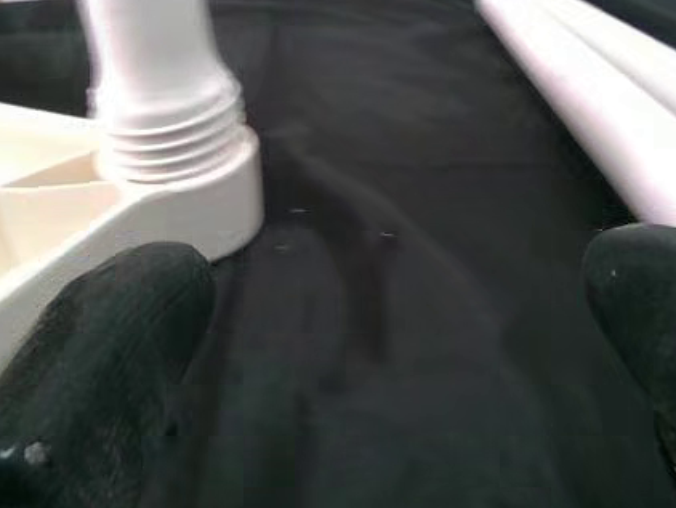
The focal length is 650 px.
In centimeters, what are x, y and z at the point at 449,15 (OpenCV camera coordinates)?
(8.0, -17.2, 45.6)

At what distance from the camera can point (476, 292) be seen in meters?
0.221

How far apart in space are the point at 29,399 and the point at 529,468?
0.129 metres

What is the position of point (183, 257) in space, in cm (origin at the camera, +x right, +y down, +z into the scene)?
(-2.2, 0.0, 9.4)

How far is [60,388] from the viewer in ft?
0.223

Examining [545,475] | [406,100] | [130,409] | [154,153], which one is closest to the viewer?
[130,409]

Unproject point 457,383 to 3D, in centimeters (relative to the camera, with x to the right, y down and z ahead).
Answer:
(3.4, 3.6, 18.9)

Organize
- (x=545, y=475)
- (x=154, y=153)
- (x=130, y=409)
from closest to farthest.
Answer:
(x=130, y=409)
(x=545, y=475)
(x=154, y=153)

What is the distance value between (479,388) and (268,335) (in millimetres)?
69

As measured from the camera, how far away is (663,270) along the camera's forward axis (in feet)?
0.279

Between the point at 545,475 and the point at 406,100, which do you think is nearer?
the point at 545,475

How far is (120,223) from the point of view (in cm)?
20.2

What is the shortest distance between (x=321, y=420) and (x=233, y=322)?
0.054 m

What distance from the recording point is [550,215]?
0.836 ft

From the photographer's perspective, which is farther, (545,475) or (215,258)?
(215,258)

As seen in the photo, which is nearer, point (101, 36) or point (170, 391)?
point (170, 391)

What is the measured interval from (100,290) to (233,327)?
14.1cm

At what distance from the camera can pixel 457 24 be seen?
44.0cm

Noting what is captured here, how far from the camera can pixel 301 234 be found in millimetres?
259

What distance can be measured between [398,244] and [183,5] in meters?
0.113

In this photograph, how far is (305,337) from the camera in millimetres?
212

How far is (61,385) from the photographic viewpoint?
68 mm

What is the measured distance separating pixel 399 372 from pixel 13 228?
0.139 metres
